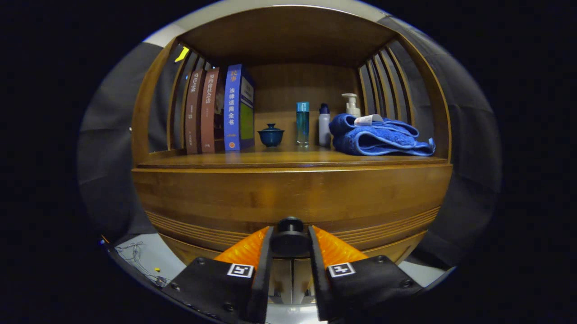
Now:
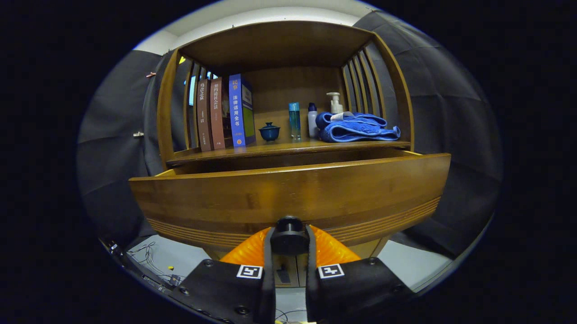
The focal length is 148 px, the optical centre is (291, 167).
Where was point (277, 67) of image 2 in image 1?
[286, 62]
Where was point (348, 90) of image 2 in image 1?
[365, 93]
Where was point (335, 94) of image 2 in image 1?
[352, 96]
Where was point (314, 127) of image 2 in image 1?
[326, 132]
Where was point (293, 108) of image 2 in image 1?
[301, 108]
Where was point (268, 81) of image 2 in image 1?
[274, 77]
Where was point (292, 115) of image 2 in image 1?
[300, 116]
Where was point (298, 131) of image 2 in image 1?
[306, 136]
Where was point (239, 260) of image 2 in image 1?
on the gripper
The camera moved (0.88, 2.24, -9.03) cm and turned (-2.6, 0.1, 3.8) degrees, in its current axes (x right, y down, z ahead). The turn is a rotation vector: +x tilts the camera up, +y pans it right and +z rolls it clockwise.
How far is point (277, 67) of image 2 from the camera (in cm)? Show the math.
Same point in image 1: (286, 62)
Lens distortion: too large to triangulate
Depth by eye: about 47.9 cm
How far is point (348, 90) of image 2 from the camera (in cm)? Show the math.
Same point in image 1: (365, 93)
Lens distortion: too large to triangulate
Depth by eye: about 49.3 cm
